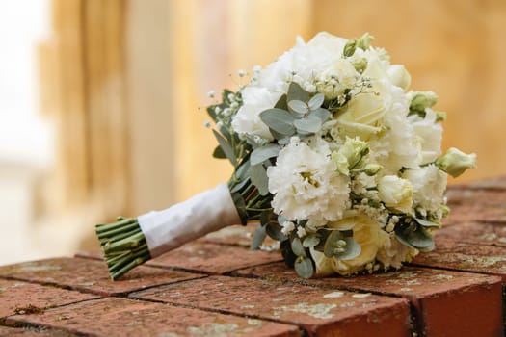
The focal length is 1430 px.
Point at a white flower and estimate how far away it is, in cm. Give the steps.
Location: (307, 183)
Endpoints: (283, 148), (333, 220)
Size in pixels = sqrt((333 - 283)**2 + (220 - 148)**2) = 88 px
Actual size ~ 7.6 cm
Depth = focal length * actual size / size in pixels = 1430 * 7.6 / 88 = 123.5 cm
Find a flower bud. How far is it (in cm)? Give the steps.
Location: (456, 162)
Endpoints: (436, 164), (475, 160)
Size in pixels = sqrt((475 - 436)**2 + (164 - 160)**2) = 39 px
Actual size ~ 3.7 cm
Depth = focal length * actual size / size in pixels = 1430 * 3.7 / 39 = 135.7 cm
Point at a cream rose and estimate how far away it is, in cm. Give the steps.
Location: (361, 237)
Endpoints: (319, 275), (377, 221)
Size in pixels = sqrt((377 - 319)**2 + (275 - 221)**2) = 79 px
Actual size ~ 7.1 cm
Depth = focal length * actual size / size in pixels = 1430 * 7.1 / 79 = 128.5 cm
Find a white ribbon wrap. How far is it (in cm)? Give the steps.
Location: (188, 220)
Endpoints: (146, 238), (232, 201)
Size in pixels = sqrt((232 - 146)**2 + (238 - 201)**2) = 94 px
Actual size ~ 9.0 cm
Depth = focal length * actual size / size in pixels = 1430 * 9.0 / 94 = 136.9 cm
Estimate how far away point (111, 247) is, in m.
1.340
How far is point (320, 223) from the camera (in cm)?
125.1
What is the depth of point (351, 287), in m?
1.214
